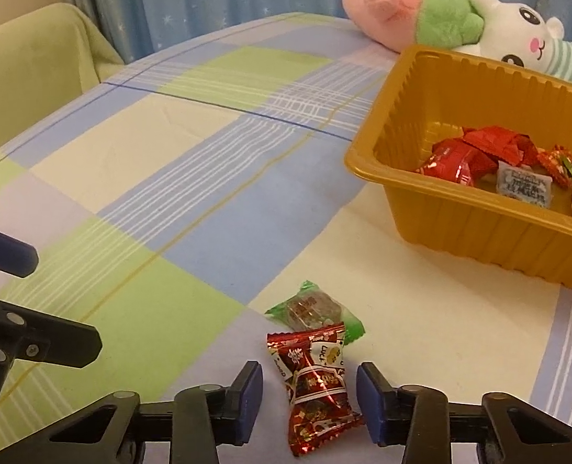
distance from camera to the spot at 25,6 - 1.059m
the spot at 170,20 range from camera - 1.048m
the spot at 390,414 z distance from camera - 0.090m
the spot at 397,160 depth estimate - 0.233m
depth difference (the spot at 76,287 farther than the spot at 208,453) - 0.155m
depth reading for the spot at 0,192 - 0.314m
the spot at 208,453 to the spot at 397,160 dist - 0.207m
